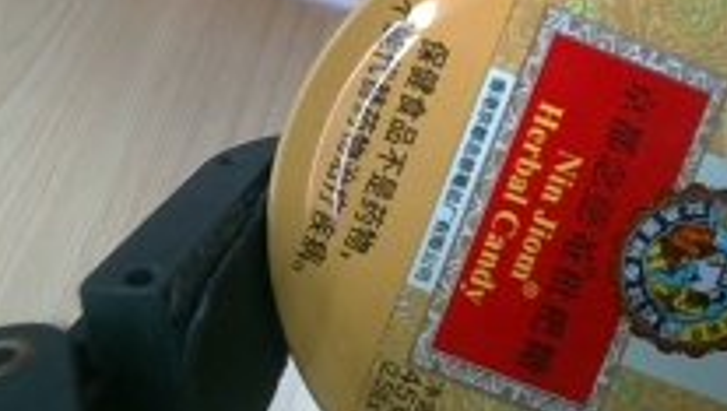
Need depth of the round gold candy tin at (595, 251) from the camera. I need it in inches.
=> Looks like 2.8 inches.
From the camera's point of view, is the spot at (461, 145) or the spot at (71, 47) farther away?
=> The spot at (71, 47), by depth.
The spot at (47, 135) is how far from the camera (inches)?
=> 12.7 inches, roughly.
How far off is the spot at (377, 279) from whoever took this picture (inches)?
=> 3.0 inches.
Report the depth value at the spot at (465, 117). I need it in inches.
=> 2.8 inches or so.
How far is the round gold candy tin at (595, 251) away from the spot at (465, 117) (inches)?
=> The distance is about 0.7 inches.
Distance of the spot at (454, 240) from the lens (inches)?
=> Its depth is about 2.9 inches.
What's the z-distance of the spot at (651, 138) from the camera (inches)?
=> It's about 2.7 inches away.
